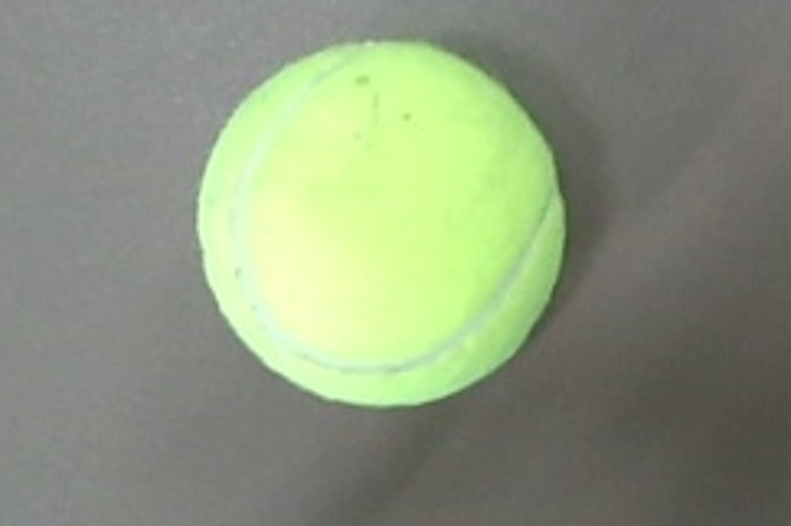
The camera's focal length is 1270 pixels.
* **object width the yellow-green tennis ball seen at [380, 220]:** 0.06 meters
